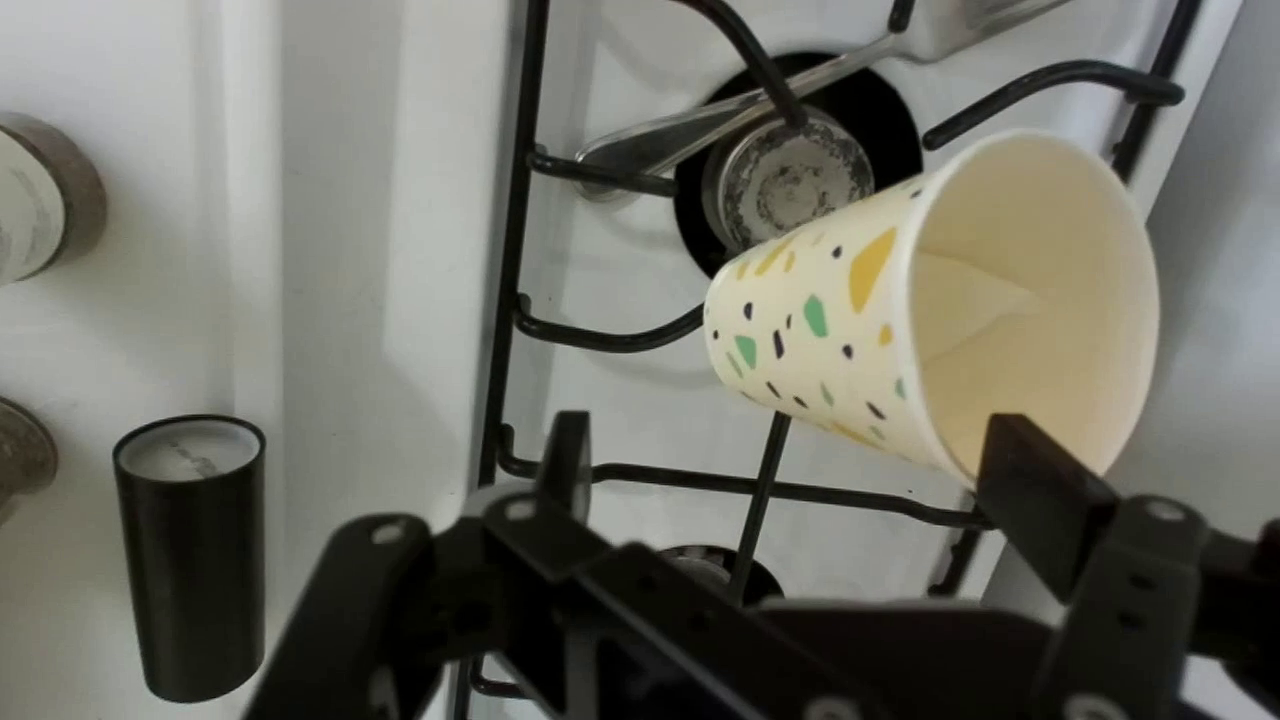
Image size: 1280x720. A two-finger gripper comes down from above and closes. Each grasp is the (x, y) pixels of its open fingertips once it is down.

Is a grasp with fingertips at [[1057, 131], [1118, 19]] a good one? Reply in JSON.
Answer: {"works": true}

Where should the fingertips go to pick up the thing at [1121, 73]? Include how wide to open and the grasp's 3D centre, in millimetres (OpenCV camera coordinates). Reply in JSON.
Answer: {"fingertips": [[1017, 114], [1022, 25]], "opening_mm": 30, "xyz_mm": [134, -104, 263]}

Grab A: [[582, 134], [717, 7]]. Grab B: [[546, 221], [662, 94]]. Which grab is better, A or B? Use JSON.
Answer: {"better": "B", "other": "finger_hits_object"}

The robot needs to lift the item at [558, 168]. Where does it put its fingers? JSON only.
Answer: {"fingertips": [[593, 199], [607, 122]]}

